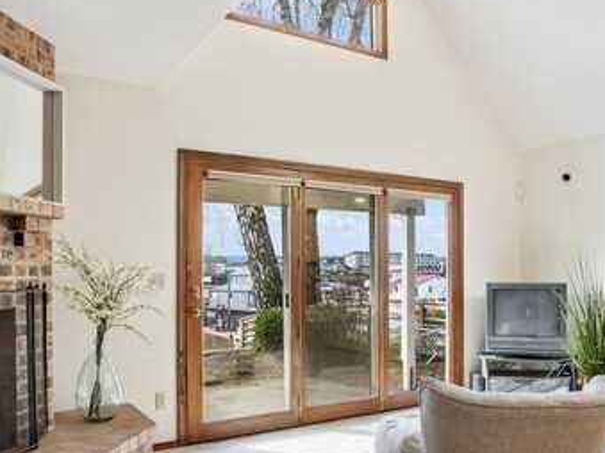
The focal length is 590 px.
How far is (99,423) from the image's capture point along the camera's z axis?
3.18 meters

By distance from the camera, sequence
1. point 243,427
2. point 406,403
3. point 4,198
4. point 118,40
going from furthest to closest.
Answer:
point 406,403 > point 243,427 > point 118,40 > point 4,198

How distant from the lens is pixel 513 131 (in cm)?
573

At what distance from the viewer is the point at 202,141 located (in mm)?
4169

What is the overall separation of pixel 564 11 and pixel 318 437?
3.66 metres

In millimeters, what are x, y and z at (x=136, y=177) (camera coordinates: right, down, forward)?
(-1071, -309, 3932)

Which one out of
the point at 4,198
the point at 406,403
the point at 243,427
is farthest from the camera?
the point at 406,403

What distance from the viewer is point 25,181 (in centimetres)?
301

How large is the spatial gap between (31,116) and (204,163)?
4.17 feet

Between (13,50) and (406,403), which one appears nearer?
(13,50)

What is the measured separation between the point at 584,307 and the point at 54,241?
9.72ft

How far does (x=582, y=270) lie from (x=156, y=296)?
3.69 meters

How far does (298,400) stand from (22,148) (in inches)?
102

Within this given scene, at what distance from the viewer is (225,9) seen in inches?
118

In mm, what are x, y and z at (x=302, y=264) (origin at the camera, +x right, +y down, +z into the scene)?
(8, 302, 4492)

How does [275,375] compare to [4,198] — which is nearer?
[4,198]

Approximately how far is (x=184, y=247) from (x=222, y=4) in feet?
5.49

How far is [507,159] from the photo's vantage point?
5770 mm

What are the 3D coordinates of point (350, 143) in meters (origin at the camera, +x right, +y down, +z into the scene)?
(0.40, -0.66, 4.77)

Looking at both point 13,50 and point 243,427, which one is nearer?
point 13,50

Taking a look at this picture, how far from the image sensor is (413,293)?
16.7 feet

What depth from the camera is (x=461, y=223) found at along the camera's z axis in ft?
17.4

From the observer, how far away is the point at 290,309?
4432mm
